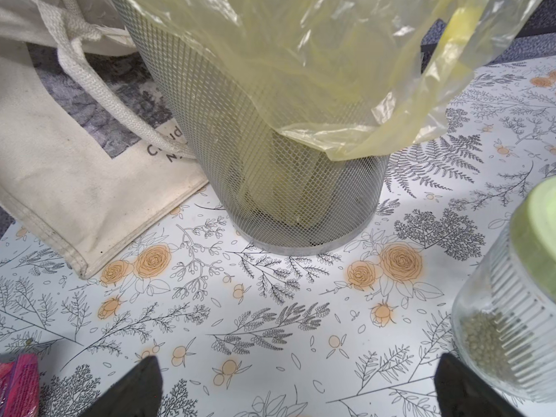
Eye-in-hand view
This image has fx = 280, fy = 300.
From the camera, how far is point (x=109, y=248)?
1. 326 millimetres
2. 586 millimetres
1
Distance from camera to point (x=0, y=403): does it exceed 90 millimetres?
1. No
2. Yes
2
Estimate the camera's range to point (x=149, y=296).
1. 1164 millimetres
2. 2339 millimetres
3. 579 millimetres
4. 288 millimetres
4
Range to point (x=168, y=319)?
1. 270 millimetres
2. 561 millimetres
1
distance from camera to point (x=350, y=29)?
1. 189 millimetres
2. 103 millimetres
2
